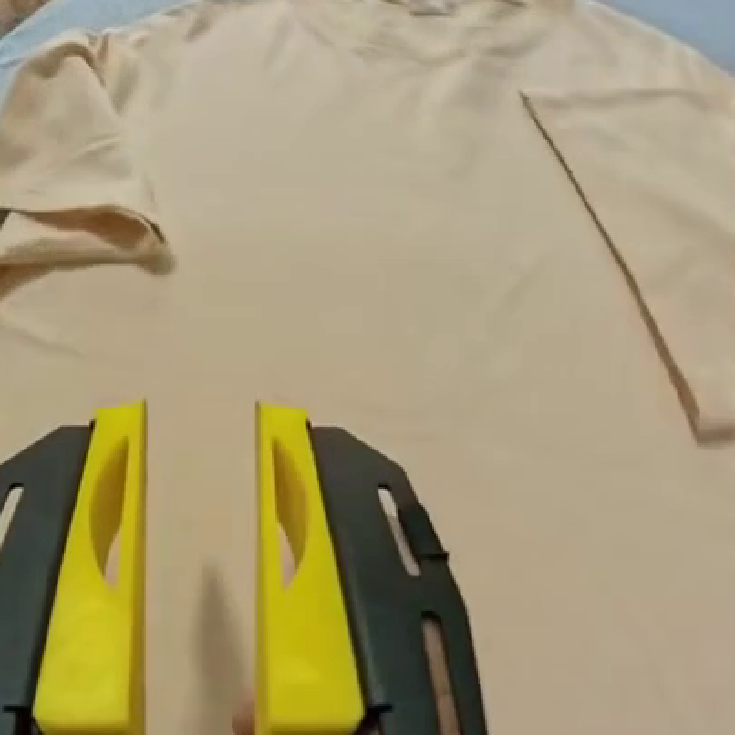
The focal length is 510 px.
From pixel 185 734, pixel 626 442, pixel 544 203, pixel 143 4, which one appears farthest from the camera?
pixel 143 4

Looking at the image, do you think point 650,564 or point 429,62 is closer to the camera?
point 650,564

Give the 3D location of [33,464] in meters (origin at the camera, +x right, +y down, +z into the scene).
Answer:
(-0.063, 0.018, 0.081)

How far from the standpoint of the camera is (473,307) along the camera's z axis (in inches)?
9.98

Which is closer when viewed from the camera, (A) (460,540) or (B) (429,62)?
(A) (460,540)

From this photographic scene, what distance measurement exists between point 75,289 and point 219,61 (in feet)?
0.719

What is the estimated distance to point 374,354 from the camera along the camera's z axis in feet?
0.801

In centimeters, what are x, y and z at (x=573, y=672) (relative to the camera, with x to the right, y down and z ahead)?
(9.5, 12.1, 18.7)

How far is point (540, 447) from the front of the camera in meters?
0.226

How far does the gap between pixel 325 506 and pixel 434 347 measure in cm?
16.4

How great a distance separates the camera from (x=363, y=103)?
12.42 inches

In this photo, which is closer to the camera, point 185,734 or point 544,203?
point 185,734

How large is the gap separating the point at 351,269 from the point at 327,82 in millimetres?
158

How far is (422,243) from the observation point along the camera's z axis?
0.883 feet

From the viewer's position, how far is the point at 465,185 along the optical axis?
0.285m

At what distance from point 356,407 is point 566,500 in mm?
103

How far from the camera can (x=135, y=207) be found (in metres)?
0.266

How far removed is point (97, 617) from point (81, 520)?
0.066ft

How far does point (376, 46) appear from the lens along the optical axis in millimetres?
341

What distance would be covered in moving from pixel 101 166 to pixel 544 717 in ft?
1.246

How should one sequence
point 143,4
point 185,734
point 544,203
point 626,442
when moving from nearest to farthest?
point 185,734 < point 626,442 < point 544,203 < point 143,4

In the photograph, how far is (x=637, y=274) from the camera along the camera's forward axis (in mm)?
258

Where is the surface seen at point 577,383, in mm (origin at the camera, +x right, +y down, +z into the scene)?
(100, 5, 237)
